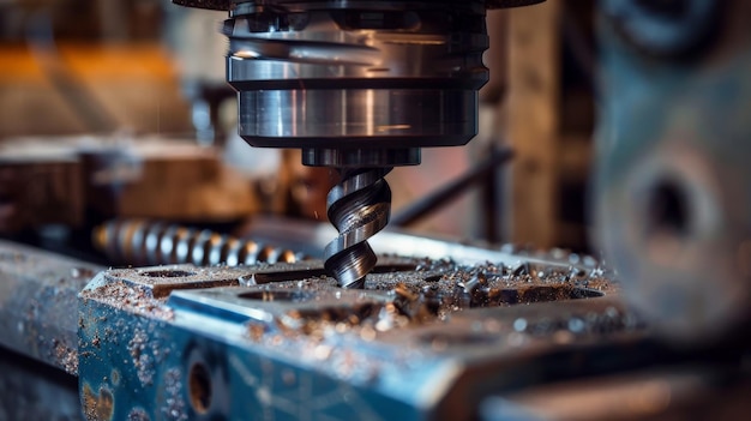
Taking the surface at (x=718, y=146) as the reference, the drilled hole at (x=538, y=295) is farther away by 15 cm.
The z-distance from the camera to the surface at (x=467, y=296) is 60 cm.
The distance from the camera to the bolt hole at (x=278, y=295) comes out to 59 cm.
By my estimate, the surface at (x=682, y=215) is 48 cm from the camera.
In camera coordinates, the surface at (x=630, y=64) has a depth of 49 cm.
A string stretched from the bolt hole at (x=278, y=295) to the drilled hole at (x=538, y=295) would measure 10 cm.
